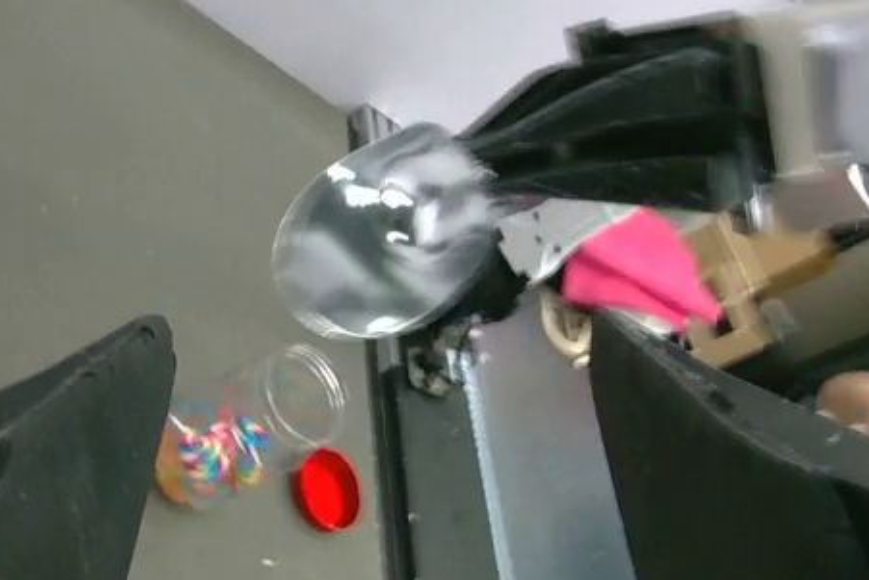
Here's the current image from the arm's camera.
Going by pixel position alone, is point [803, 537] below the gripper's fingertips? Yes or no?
yes
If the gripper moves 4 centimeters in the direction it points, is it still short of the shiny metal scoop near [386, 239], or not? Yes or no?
yes
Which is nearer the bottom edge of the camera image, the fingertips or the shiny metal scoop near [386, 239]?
the fingertips
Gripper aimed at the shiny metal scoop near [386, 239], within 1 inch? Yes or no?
no
